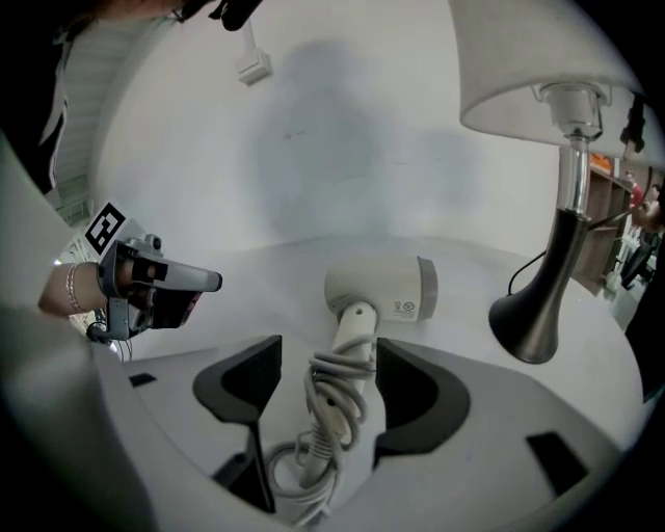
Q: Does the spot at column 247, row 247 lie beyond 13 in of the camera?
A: Yes.
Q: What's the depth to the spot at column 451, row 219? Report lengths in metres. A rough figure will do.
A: Roughly 0.39 m.
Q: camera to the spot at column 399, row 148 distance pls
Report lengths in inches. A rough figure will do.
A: Roughly 13 in.
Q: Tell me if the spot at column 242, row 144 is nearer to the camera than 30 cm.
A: No.
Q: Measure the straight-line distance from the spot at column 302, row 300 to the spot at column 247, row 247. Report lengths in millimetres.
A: Roughly 407 mm.
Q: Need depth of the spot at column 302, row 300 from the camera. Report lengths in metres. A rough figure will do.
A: Roughly 0.28 m.
